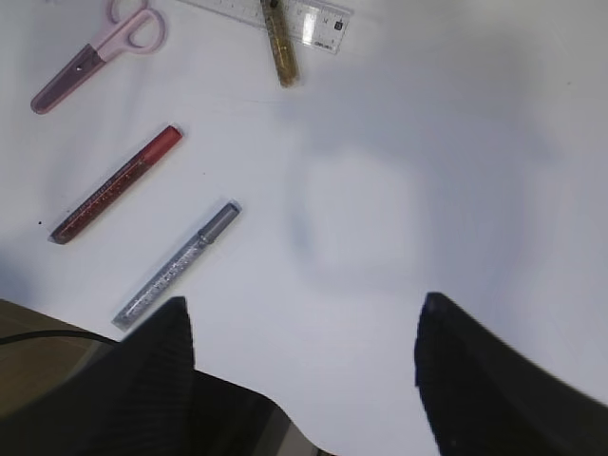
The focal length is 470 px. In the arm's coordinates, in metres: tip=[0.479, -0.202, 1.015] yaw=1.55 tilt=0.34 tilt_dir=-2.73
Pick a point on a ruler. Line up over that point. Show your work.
Ruler: pixel (317, 23)
Spot straight below the gripper: (341, 209)
Error right in the image ≈ -0.018 m
Error up in the image ≈ 0.132 m
Image right, in the arm's axes = (cos(yaw), sin(yaw)) = (cos(1.55), sin(1.55)) = (0.021, 1.000)
Image up, in the arm's axes = (-sin(yaw), cos(yaw)) = (-1.000, 0.021)
Move = error right · image right + error up · image up = -0.018 · (0.021, 1.000) + 0.132 · (-1.000, 0.021) = (-0.132, -0.015) m
Target = tip + move = (0.479, -0.202) + (-0.132, -0.015) = (0.347, -0.217) m
Length of the move = √((-0.132)² + (-0.015)²) = 0.133 m
Lined up already (within 0.02 m)? 0.133 ≥ 0.02, so no
